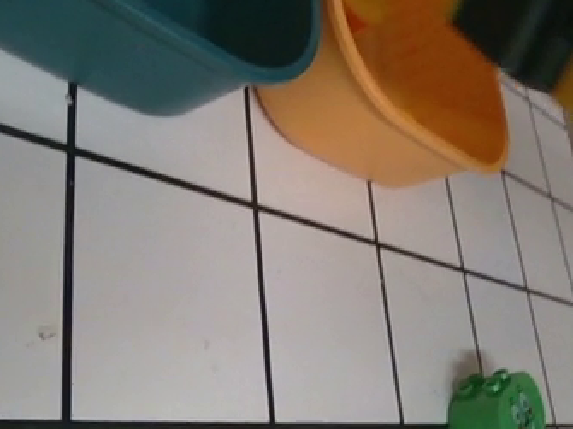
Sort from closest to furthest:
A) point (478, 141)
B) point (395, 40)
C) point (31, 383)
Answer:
1. point (31, 383)
2. point (478, 141)
3. point (395, 40)

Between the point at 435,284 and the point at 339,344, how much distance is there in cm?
11.5

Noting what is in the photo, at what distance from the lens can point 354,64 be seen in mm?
294

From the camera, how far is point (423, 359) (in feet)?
1.285

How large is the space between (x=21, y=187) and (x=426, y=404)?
0.838 ft

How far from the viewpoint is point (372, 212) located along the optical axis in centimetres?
39.7

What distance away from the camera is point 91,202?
247 mm

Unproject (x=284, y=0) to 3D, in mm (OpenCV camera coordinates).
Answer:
(-1, -90, 290)

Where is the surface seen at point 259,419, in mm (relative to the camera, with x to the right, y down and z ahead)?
(-12, 85, 279)

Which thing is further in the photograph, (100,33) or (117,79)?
(117,79)

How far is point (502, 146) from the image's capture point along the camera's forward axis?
0.395 m

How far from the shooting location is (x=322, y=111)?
1.061 feet

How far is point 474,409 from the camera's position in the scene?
15.20 inches

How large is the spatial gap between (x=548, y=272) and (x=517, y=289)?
2.94 inches

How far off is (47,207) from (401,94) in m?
0.281

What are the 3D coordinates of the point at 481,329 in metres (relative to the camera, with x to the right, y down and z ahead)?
(0.126, 0.075, 0.457)

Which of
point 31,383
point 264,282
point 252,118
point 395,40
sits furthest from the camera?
point 395,40

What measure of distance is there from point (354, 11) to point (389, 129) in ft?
0.292

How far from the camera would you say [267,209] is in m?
0.325

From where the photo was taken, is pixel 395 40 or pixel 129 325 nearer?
pixel 129 325

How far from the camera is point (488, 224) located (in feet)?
1.697

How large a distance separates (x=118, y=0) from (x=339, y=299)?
200 mm
